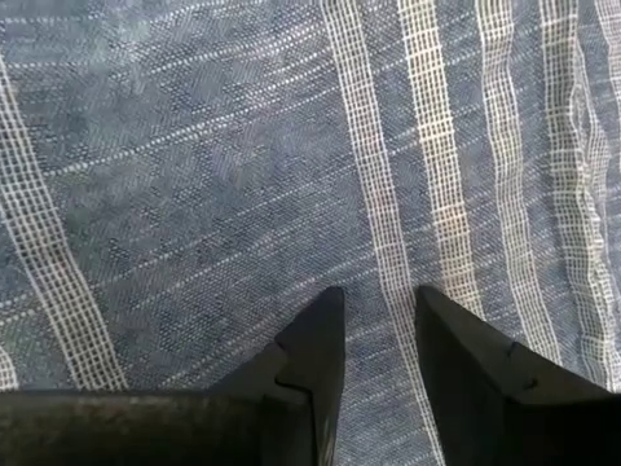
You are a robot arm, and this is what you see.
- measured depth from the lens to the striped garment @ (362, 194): 3.9 inches.
